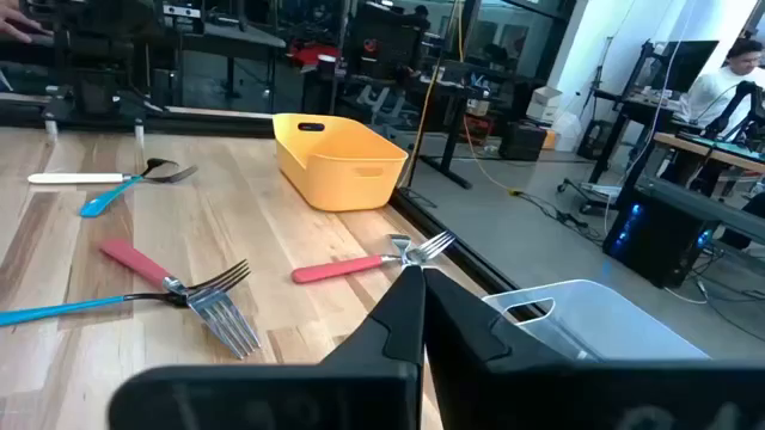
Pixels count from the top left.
From which side should air be blown at the teal handle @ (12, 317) to move it away from the photo's middle, right or left?
[A] left [B] right
=> B
If this photo were rotated 180 degrees, which side would the teal handle be on, left or right?
[A] left [B] right
=> B
